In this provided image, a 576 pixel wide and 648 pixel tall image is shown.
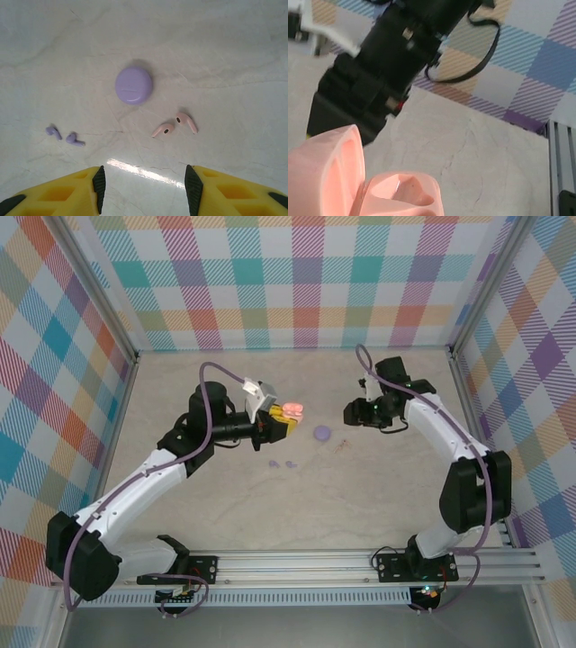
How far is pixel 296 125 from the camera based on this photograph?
1.713 feet

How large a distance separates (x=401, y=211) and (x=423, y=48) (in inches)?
8.30

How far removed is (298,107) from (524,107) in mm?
478

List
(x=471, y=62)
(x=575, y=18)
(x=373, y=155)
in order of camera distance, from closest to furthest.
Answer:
(x=373, y=155) → (x=575, y=18) → (x=471, y=62)

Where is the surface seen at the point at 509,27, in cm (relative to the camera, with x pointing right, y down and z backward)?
(15.2, -15.8, -68.5)

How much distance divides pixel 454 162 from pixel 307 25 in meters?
0.363

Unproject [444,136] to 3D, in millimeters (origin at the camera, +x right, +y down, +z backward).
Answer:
(22, 51, -613)

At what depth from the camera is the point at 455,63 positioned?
75.1 cm

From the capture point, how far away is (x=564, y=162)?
65.6cm

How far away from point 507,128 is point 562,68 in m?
0.163

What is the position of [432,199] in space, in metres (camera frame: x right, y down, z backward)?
(0.000, 0.023, -0.085)

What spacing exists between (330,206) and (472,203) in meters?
0.468

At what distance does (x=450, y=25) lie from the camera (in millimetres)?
274

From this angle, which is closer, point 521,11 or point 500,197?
point 500,197

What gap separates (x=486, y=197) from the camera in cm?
52.6

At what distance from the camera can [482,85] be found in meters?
0.763

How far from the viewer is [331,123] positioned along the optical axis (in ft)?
0.851

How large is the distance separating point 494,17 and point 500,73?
0.122 metres

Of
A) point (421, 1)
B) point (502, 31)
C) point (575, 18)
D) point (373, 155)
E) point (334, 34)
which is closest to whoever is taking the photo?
point (421, 1)

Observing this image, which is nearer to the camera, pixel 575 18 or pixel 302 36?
pixel 302 36

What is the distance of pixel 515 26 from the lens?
2.236ft

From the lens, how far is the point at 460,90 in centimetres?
78.0

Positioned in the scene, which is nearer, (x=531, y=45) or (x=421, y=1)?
(x=421, y=1)
